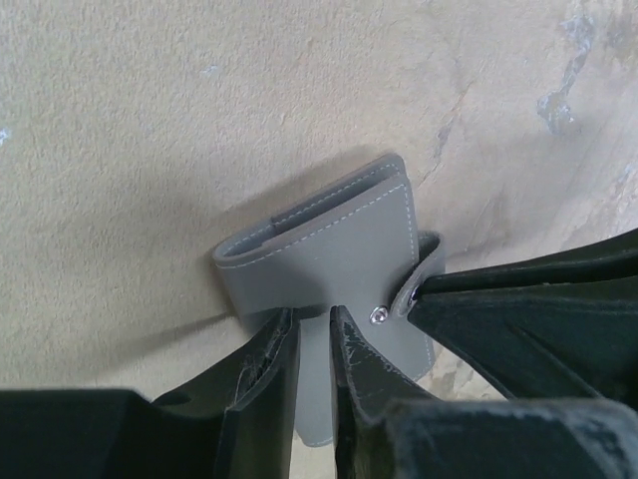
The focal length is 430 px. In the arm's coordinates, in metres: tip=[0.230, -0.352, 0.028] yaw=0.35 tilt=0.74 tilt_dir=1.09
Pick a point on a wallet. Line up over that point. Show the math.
Wallet: pixel (340, 251)
Where the gripper would land: (309, 312)
Gap right in the picture ≈ 0.011 m
Gap up in the picture ≈ 0.022 m
Picture right, in the arm's axes = (cos(yaw), sin(yaw)) = (cos(0.35), sin(0.35)) = (0.939, 0.343)
Picture up, in the arm's axes = (-sin(yaw), cos(yaw)) = (-0.343, 0.939)
Move = gap right * picture right + gap up * picture up = 0.011 * (0.939, 0.343) + 0.022 * (-0.343, 0.939) = (0.003, 0.024) m
Goal = tip + move = (0.230, -0.352) + (0.003, 0.024) = (0.233, -0.328) m
Length of the move = sqrt(0.003^2 + 0.024^2) = 0.024 m
Lined up already (within 0.02 m)? 0.024 >= 0.02, so no
